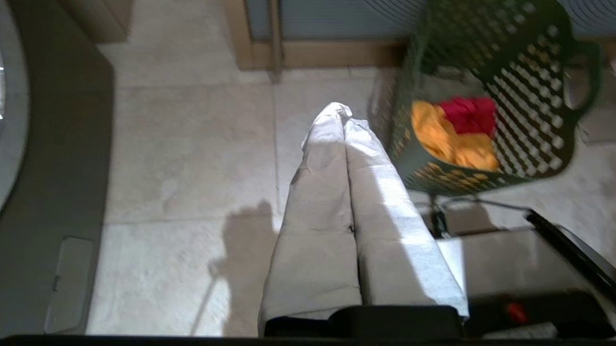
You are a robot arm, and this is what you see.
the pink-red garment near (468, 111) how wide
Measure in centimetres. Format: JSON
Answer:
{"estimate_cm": 10.6}
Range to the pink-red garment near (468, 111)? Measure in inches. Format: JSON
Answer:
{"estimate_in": 32.6}
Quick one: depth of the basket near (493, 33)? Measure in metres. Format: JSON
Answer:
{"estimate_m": 0.851}
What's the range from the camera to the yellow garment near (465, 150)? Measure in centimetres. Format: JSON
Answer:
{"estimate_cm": 78.2}
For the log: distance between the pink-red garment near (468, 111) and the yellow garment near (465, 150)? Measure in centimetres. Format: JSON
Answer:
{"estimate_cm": 10.1}
